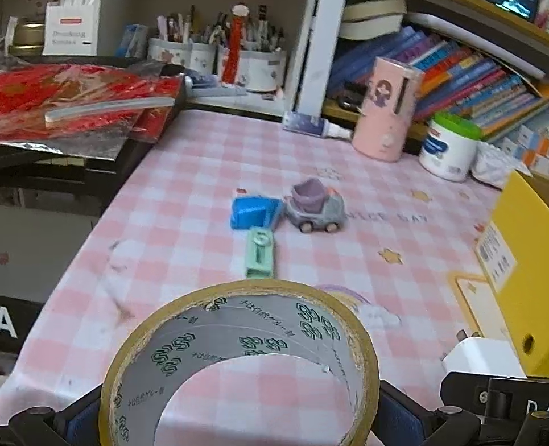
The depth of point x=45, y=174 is 18.1 inches.
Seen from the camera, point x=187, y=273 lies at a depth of 13.7 inches.
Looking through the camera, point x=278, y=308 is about 5.5 inches away.
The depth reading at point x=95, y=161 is 18.8 inches.
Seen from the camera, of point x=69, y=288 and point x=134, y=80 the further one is point x=134, y=80.
